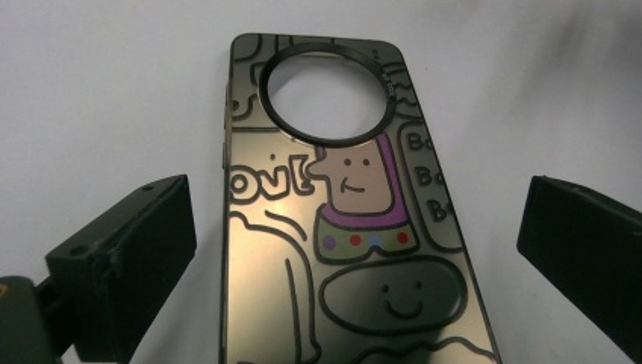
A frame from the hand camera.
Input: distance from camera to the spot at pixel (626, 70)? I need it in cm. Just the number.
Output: 19.1
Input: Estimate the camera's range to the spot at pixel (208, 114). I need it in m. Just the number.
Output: 0.135
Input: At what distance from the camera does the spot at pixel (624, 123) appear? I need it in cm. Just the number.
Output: 16.9
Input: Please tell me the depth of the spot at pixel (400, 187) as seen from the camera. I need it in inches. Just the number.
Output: 4.6
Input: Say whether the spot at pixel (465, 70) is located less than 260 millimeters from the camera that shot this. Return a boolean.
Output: true
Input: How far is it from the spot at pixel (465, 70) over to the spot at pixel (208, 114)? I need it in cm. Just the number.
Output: 13.1
